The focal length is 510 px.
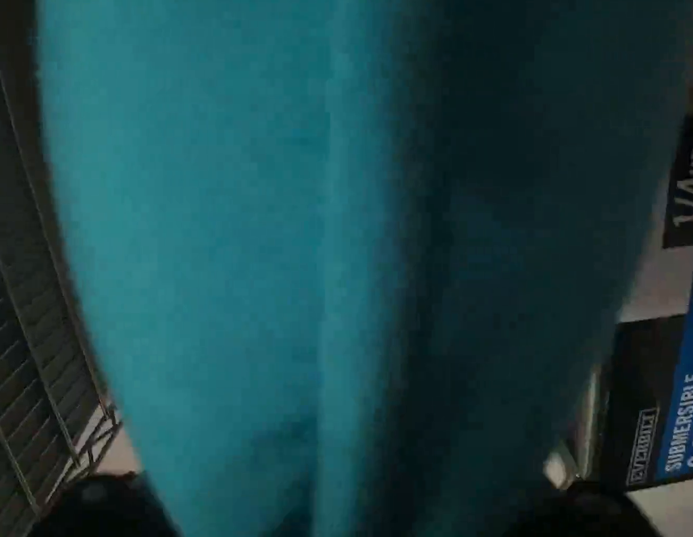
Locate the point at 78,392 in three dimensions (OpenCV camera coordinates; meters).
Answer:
(-0.272, 0.126, 0.498)

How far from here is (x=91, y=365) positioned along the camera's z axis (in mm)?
532

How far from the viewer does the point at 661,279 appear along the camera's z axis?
214 millimetres

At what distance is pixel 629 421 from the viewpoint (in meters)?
0.243

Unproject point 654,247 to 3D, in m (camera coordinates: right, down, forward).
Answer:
(0.131, -0.009, 0.208)

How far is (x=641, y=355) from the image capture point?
229mm

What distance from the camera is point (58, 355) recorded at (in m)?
0.473

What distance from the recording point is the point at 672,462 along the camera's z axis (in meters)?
0.256

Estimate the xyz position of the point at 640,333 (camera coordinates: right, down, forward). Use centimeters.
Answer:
(13.4, 3.0, 22.4)

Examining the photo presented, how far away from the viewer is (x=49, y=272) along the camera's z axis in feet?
1.548

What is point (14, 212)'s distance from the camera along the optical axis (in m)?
0.427

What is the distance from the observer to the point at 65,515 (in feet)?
0.255
